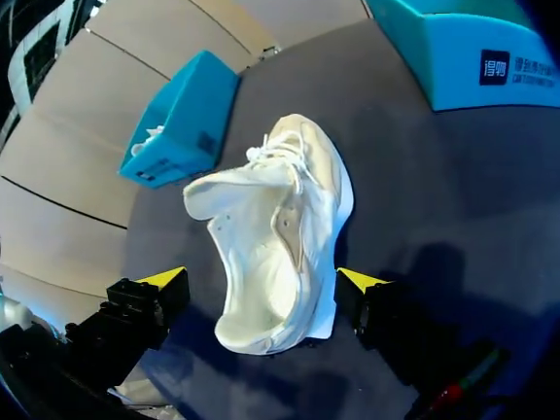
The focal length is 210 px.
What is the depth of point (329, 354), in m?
0.177
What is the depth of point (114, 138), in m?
1.353
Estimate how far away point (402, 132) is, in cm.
21.0
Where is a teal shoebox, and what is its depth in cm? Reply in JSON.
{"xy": [185, 118], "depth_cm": 36.9}
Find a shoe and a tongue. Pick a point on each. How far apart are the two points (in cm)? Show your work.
Shoe: at (278, 210), depth ≈ 15.2 cm
Tongue: at (217, 192), depth ≈ 15.8 cm
Gap in the image plane ≈ 4.9 cm
Depth gap = 15.8 - 15.2 = 0.6 cm
Distance = √(gap in the image plane² + depth gap²) = √(4.9² + 0.6²) = 4.9 cm
